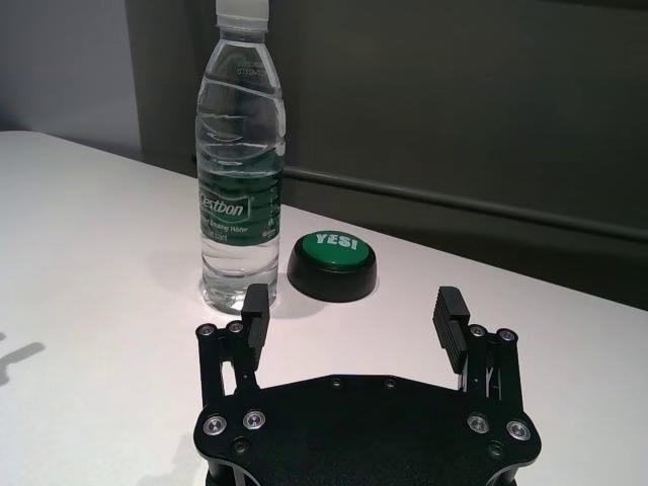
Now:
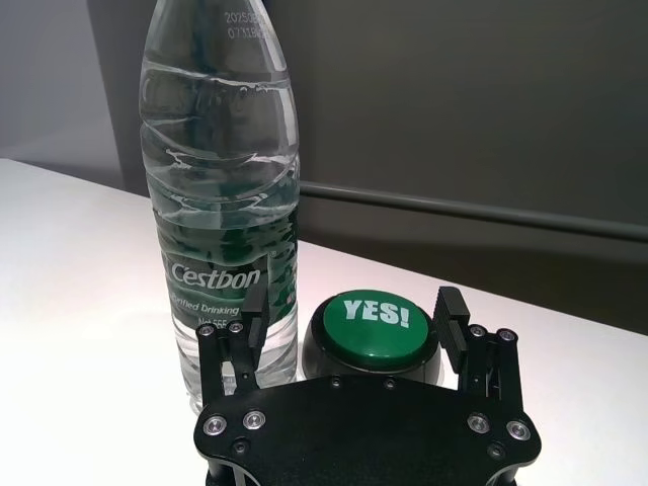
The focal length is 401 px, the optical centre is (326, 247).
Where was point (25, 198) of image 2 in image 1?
[65, 164]
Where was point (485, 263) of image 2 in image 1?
[440, 242]
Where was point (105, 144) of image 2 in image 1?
[129, 124]
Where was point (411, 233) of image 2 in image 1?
[379, 214]
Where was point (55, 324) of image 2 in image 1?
[112, 245]
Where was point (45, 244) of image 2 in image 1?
[90, 197]
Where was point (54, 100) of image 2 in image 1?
[88, 86]
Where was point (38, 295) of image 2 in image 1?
[95, 228]
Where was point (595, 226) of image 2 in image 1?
[521, 210]
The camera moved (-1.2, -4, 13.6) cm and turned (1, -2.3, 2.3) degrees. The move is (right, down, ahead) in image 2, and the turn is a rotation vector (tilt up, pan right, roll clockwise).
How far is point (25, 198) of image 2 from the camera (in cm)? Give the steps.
Match in image 1: (65, 164)
Lens distortion: small
Without the rotation = (65, 164) rotated by (-1, 2.3, -2.3) degrees = (85, 183)
Disparity in x = 85 - 25 = 60 px
Pixels from centre = 85 - 326 = -241 px
Depth = (focal length * move right - pixels from centre * move ahead) / disparity = (401 * (-1.2) - (-241) * 13.6) / 60 = (-481.2 - (-3277.6)) / 60 = 2796.4 / 60 = 46.6 cm
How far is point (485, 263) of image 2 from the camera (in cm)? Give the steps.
Match in image 1: (440, 242)
Lens distortion: small
Without the rotation = (440, 242) rotated by (-1, 2.3, -2.3) degrees = (457, 244)
Disparity in x = 457 - 485 = -28 px
Pixels from centre = 457 - 326 = 131 px
Depth = (focal length * move right - pixels from centre * move ahead) / disparity = (401 * (-1.2) - 131 * 13.6) / (-28) = (-481.2 - 1781.6) / (-28) = -2262.8 / (-28) = 80.8 cm
